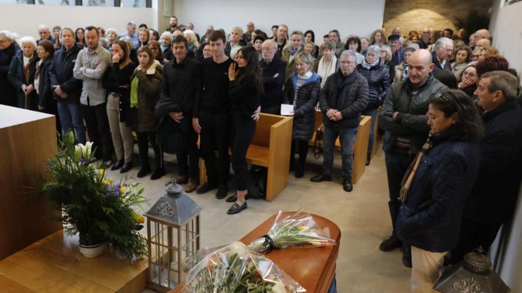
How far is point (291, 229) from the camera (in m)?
1.842
